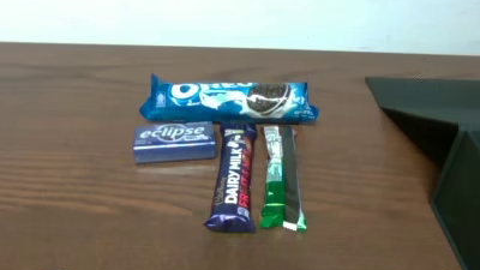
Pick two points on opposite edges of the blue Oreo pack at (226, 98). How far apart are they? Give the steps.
True size ≈ 16.9 cm
Edge pixels: (149, 97), (307, 100)
Size in the image = √((307 − 149)² + (100 − 97)²) = 158 px
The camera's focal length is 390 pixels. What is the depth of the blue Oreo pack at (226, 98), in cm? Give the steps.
Distance from the camera = focal length × true size / size in the image = 390 × 16.9 / 158 = 41.7 cm
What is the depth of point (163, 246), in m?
0.304
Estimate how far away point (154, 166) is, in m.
0.381
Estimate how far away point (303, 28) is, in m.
0.619
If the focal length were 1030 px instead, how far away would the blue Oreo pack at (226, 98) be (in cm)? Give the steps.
Distance from the camera = focal length × true size / size in the image = 1030 × 16.9 / 158 = 110.2 cm
